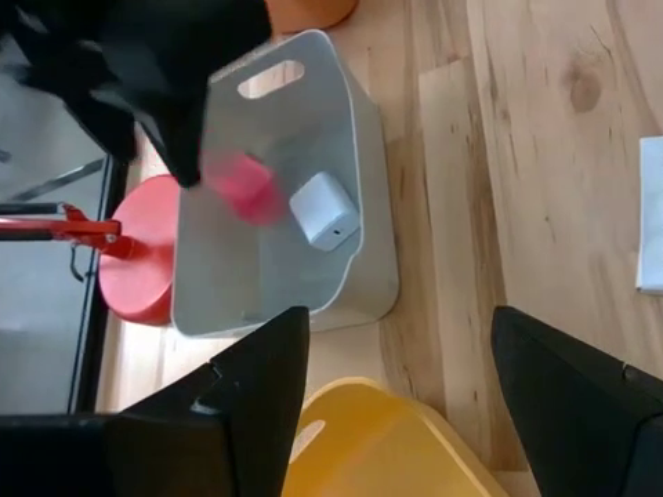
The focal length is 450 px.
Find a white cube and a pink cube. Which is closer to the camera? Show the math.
White cube: pixel (326, 210), depth: about 32.7 cm
Pink cube: pixel (243, 187), depth: about 38.3 cm
Comparison: 32.7 < 38.3
Answer: white cube
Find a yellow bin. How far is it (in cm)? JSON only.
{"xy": [352, 441], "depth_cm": 27.5}
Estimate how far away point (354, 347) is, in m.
0.318
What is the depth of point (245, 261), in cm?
36.5
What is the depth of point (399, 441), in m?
0.280
